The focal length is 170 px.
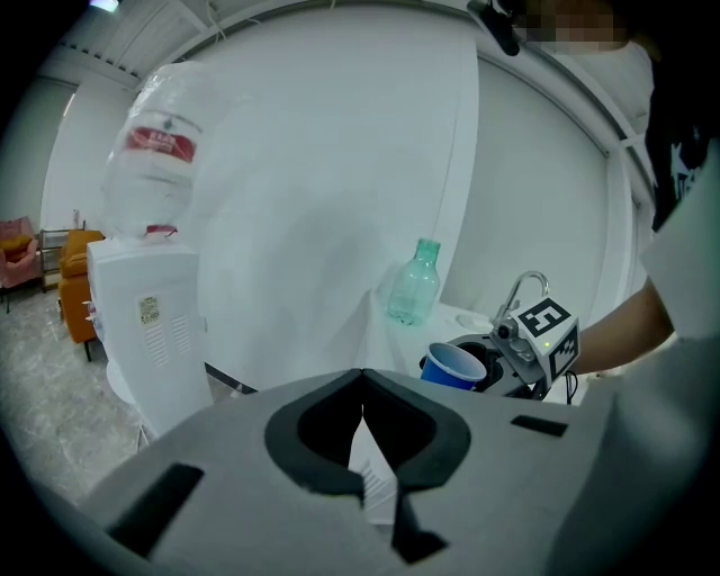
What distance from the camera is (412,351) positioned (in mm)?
318

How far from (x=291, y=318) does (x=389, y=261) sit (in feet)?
1.481

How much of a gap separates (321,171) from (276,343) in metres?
0.737

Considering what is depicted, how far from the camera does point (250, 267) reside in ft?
2.106

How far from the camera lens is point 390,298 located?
491 mm

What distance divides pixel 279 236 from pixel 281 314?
1.035ft

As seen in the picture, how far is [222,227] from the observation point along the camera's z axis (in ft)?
2.040

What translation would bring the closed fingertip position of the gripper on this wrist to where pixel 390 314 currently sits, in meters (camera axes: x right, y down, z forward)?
(0.079, 0.025, 0.363)

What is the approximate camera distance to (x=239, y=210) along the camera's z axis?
60.1cm

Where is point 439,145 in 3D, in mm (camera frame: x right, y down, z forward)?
(293, -525, 489)

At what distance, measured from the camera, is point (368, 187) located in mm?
546

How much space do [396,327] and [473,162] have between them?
670mm

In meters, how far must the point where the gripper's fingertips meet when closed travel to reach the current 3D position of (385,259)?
0.508

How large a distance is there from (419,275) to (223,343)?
39.29 inches

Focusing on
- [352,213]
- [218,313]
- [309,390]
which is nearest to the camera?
[309,390]

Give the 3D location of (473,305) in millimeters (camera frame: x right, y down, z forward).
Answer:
(531, 88, 712)

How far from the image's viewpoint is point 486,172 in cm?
60.3

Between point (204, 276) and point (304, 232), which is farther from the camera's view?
point (204, 276)

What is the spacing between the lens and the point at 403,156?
0.513 meters

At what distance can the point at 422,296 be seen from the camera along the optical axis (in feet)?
1.481

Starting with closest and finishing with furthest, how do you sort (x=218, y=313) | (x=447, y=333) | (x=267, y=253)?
(x=447, y=333), (x=267, y=253), (x=218, y=313)

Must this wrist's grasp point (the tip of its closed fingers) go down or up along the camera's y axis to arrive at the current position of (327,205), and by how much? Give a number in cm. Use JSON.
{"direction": "up", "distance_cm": 34.7}

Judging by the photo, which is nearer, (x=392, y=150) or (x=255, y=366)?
(x=392, y=150)

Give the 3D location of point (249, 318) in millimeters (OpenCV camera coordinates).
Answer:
(-508, 148, 689)

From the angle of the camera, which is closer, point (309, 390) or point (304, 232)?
point (309, 390)

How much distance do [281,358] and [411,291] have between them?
64.8 cm

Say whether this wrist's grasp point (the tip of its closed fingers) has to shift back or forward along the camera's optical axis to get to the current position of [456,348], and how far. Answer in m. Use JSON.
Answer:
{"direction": "forward", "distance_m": 0.088}
